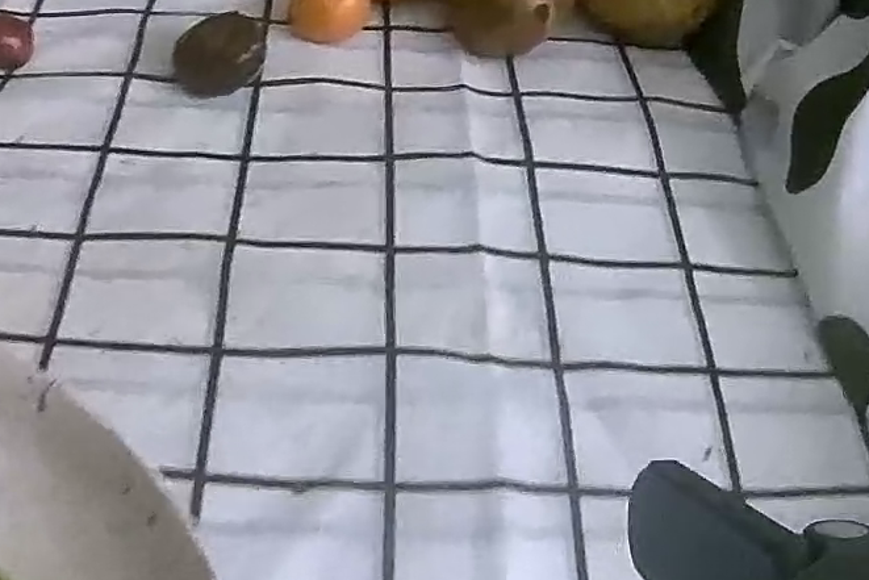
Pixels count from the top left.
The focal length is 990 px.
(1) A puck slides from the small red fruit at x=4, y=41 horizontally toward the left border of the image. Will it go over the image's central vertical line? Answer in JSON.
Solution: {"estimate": "no"}
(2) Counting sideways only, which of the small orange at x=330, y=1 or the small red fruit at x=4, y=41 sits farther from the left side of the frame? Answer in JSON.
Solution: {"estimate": "the small orange"}
